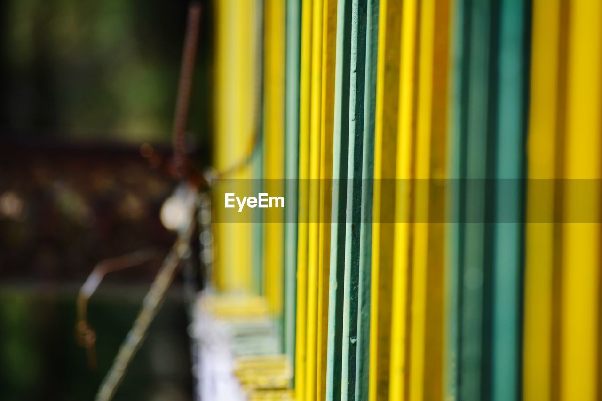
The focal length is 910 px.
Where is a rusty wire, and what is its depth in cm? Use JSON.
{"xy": [90, 289], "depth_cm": 80.3}
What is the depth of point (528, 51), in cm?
47.6
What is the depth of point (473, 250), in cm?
49.0
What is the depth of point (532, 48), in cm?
47.4
